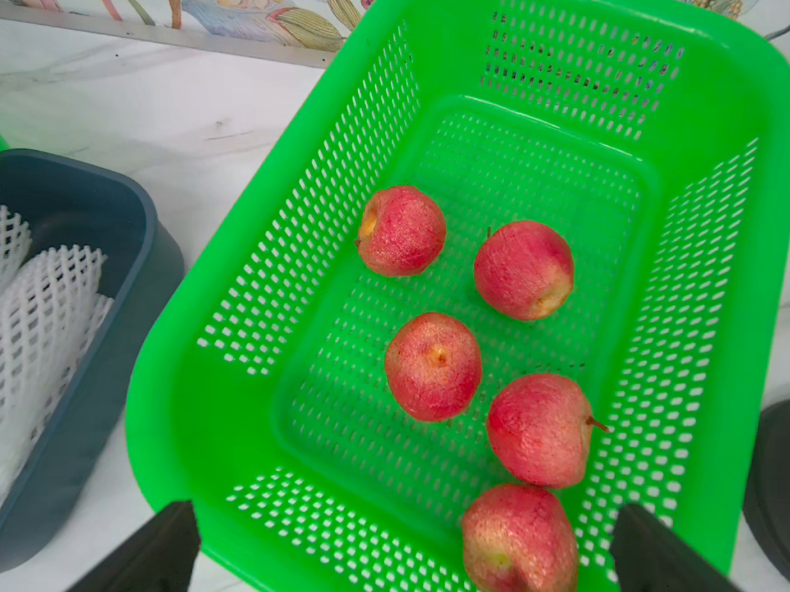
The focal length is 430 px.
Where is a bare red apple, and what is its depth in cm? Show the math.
Position in the image: (521, 548)
Edge pixels: (463, 554), (577, 546)
Apparent size = √((577 - 463)² + (554 - 546)²) = 114 px
Real size ≈ 5.6 cm
Distance = focal length · real size / apparent size = 430 · 5.6 / 114 = 21.1 cm
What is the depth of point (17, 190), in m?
0.315
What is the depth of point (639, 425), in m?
0.231
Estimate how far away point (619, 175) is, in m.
0.343
